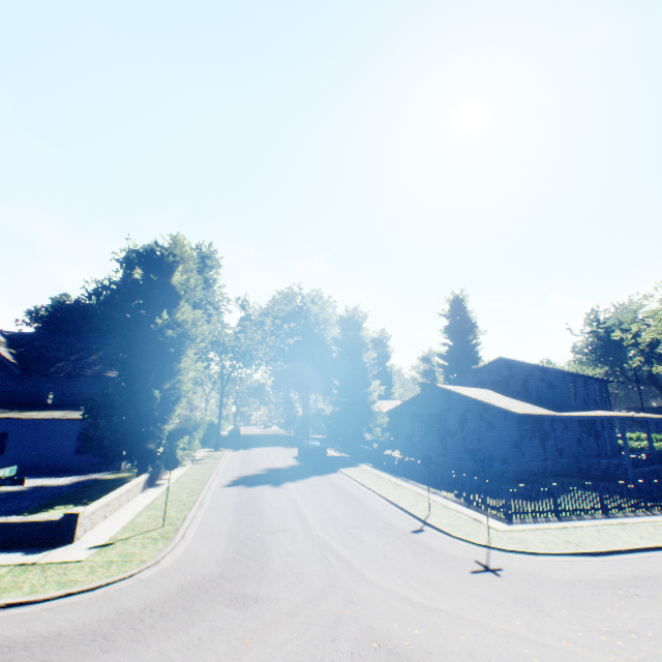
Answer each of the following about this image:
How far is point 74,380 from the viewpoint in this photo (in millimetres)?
28203

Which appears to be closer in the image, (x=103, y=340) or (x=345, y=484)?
(x=345, y=484)

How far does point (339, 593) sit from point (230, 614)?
2417 millimetres

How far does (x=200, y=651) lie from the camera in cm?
560

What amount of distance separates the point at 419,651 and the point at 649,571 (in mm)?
7945

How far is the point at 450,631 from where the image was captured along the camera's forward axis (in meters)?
6.26

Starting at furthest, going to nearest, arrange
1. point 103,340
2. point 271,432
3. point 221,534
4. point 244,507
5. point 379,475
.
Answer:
point 271,432
point 103,340
point 379,475
point 244,507
point 221,534

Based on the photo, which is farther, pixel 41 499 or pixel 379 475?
pixel 379 475

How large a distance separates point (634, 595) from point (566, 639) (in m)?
3.24

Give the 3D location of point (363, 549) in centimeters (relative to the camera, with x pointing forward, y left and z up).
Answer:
(1005, -99, -664)

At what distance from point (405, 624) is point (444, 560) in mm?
3540

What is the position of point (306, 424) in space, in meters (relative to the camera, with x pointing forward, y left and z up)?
(70.12, 5.15, -19.83)

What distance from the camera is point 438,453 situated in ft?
87.9

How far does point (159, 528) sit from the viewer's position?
11344 millimetres

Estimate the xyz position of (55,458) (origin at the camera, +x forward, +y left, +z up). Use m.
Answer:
(22.52, 18.75, -8.69)

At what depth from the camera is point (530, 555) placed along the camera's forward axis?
983 cm

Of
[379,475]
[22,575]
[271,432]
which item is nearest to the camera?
[22,575]

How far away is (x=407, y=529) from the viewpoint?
12.1m

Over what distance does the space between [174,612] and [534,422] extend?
26062 mm

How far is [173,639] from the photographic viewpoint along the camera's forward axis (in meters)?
5.87

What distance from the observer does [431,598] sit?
7398mm

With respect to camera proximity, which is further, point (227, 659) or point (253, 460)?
point (253, 460)

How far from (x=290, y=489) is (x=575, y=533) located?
12.7 meters
